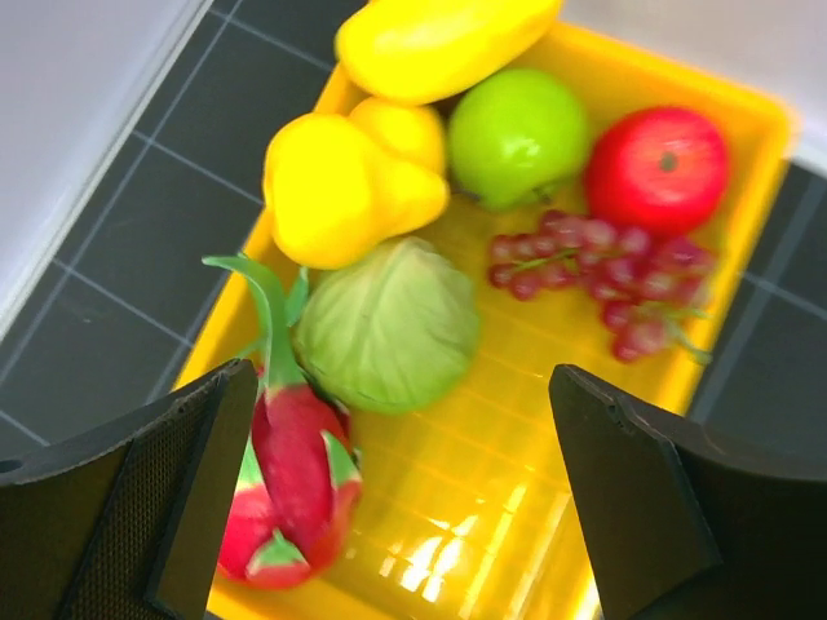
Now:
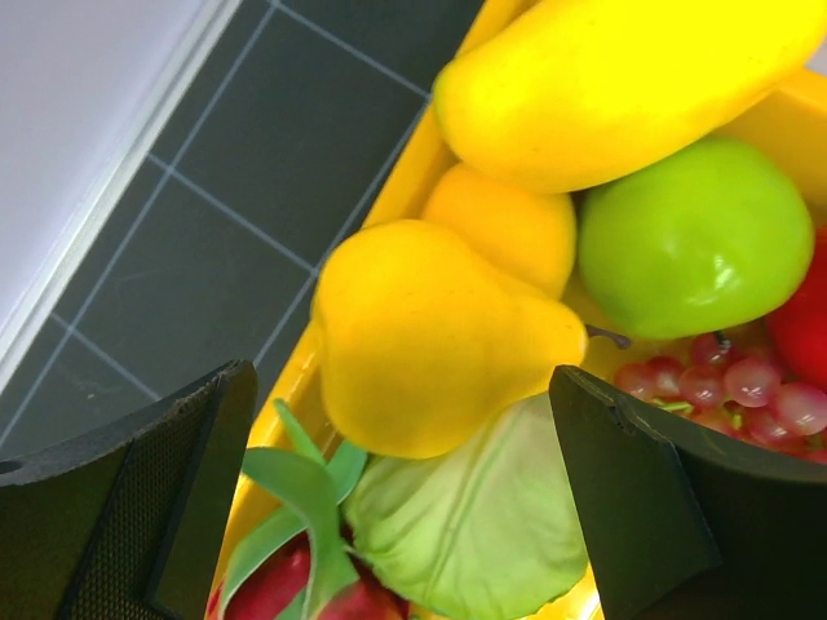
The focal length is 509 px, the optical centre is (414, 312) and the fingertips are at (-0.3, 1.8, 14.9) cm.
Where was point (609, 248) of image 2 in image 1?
[465, 139]
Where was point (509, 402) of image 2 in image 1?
[401, 232]
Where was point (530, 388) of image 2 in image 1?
[413, 220]
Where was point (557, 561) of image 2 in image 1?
[442, 338]
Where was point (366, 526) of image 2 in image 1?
[309, 331]
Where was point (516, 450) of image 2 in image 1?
[407, 265]
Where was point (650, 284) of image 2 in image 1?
[491, 158]
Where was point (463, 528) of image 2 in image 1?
[374, 316]
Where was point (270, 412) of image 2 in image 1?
[237, 278]
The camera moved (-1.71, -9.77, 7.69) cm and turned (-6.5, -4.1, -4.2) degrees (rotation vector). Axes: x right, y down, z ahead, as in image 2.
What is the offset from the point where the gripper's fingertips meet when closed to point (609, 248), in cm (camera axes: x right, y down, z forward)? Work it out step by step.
Match in image 1: (465, 139)
Lens distortion: small
With the camera's turn undone = (465, 139) rotated by (6.5, 4.1, 4.2) degrees = (521, 75)
Parallax in y = 75 - 248 = -173 px
Pixels from centre = 75 - 312 = -237 px
Depth = (focal length · move down - pixels from centre · move ahead) / parallax = (509 · (-9.77) - (-237) · 7.69) / (-173) = (-4972.93 - (-1822.53)) / (-173) = -3150.4 / (-173) = 18.2 cm
Right of the camera = (x - centre x) · depth / focal length = (609 - 414) · 18.2 / 509 = 7.0 cm
Down from the camera = (y - centre y) · depth / focal length = (248 - 312) · 18.2 / 509 = -2.3 cm
Offset = (right, down, depth) - fingertips = (7.0, -2.3, 18.2) - (-0.3, 1.8, 14.9) = (7.3, -4.1, 3.3) cm
Between the fingers? no
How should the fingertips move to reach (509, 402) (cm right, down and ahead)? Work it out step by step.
Match in image 1: (401, 232)
Lens distortion: small
With the camera's turn undone = (401, 232) rotated by (6.5, 4.1, 4.2) degrees = (446, 172)
Parallax in y = 172 - 402 = -230 px
Pixels from centre = 172 - 312 = -140 px
Depth = (focal length · move down - pixels from centre · move ahead) / parallax = (509 · (-9.77) - (-140) · 7.69) / (-230) = (-4972.93 - (-1076.6)) / (-230) = -3896.33 / (-230) = 16.9 cm
Right of the camera = (x - centre x) · depth / focal length = (509 - 414) · 16.9 / 509 = 3.2 cm
Down from the camera = (y - centre y) · depth / focal length = (402 - 312) · 16.9 / 509 = 3.0 cm
Offset = (right, down, depth) - fingertips = (3.2, 3.0, 16.9) - (-0.3, 1.8, 14.9) = (3.5, 1.2, 2.0) cm
Between the fingers? no
